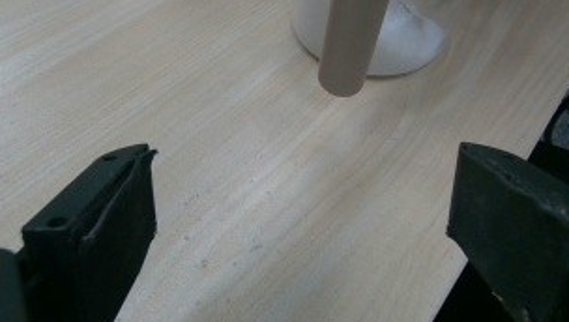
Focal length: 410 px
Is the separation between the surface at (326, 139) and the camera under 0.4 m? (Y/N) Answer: Y
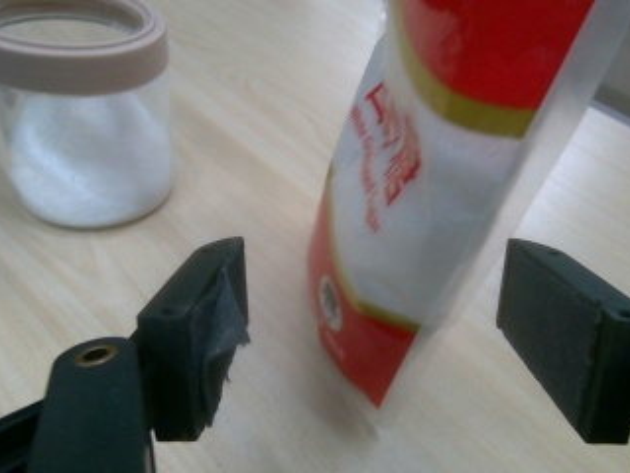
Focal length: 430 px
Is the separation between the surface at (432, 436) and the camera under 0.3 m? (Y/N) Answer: Y
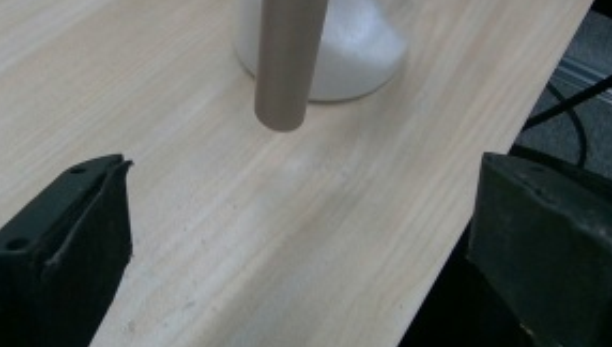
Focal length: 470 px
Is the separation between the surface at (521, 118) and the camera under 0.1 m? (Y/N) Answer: N
